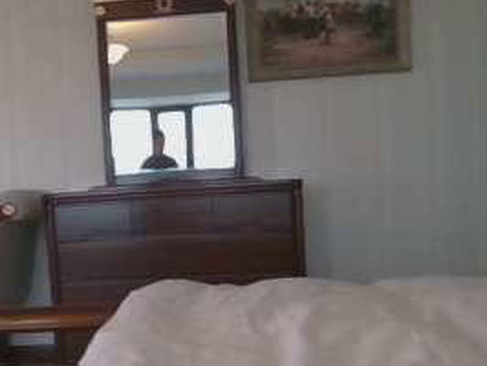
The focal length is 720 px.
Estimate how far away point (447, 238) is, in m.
3.614
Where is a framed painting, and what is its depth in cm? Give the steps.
Location: (326, 15)
Endpoints: (245, 20), (409, 8)
Span in the image = sqrt((409 - 245)^2 + (20 - 8)^2) = 164 px
Physical span: about 81.2 cm
Distance = focal length * physical span / span in the image = 720 * 81.2 / 164 = 356.5 cm
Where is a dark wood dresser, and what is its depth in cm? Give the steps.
Location: (129, 236)
Endpoints: (48, 250), (301, 225)
Span in the image = sqrt((301 - 48)^2 + (250 - 225)^2) = 254 px
Physical span: about 114.6 cm
Distance = focal length * physical span / span in the image = 720 * 114.6 / 254 = 324.9 cm
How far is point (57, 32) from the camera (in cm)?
371.1
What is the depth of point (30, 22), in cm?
371.9
